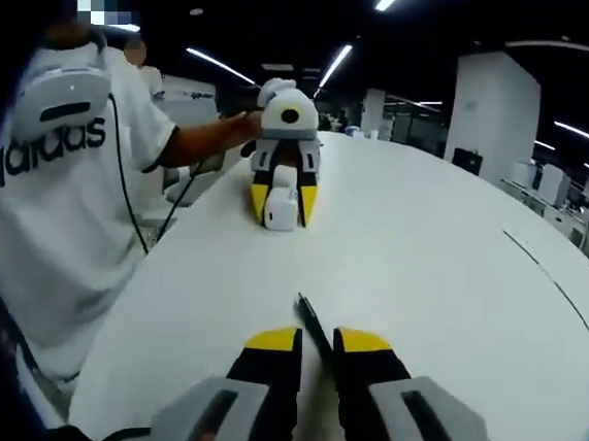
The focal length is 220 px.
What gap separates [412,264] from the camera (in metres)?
0.201

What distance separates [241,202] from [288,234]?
11.0 cm

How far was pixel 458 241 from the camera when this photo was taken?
0.249 m

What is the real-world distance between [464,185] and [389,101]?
19.423 feet

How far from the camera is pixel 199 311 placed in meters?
0.139

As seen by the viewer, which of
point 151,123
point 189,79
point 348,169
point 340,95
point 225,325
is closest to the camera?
point 225,325

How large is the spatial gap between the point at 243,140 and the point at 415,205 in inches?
13.16

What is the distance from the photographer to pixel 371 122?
5.744 meters

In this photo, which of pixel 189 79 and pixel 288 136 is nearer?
pixel 288 136

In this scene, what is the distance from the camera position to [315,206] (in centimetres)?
31.5

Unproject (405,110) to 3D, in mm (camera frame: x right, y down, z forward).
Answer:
(3035, -3182, 5012)

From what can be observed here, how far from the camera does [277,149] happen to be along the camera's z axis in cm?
29.3

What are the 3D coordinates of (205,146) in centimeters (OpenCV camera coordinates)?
(-17.1, -14.2, 37.7)

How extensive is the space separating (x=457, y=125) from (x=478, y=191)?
289.5cm

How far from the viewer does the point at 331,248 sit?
22.1 centimetres

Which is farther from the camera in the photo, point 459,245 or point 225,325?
point 459,245

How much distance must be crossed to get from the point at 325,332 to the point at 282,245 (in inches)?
4.27

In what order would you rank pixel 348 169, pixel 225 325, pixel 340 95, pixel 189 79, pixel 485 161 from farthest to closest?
pixel 340 95 → pixel 189 79 → pixel 485 161 → pixel 348 169 → pixel 225 325

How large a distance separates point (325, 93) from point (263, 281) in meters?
6.844

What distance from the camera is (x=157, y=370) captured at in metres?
0.090

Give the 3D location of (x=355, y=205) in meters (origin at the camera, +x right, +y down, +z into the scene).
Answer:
(0.095, -0.024, 0.332)

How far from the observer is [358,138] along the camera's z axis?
1.468 meters

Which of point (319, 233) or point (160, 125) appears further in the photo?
point (160, 125)
